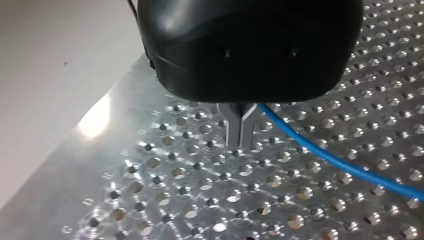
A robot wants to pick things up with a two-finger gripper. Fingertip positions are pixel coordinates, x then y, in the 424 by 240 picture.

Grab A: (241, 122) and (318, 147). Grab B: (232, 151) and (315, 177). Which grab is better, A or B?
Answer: A

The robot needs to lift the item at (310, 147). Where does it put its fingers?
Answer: [[255, 146], [343, 141]]

